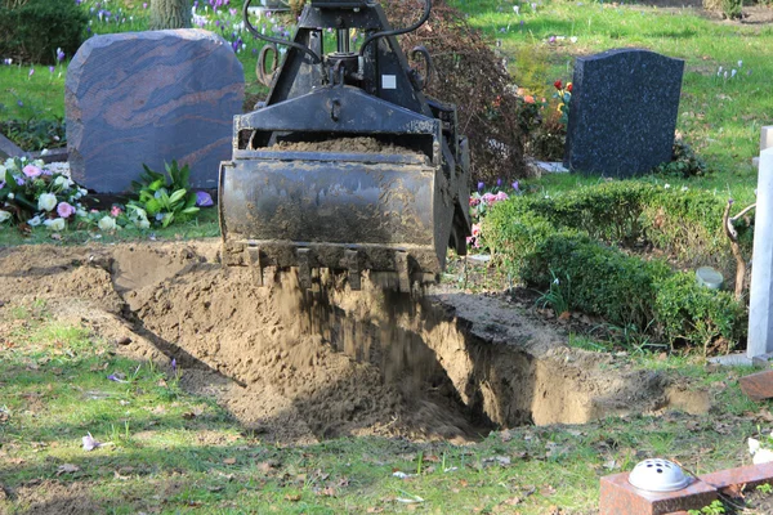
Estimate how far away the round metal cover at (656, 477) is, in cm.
766.4
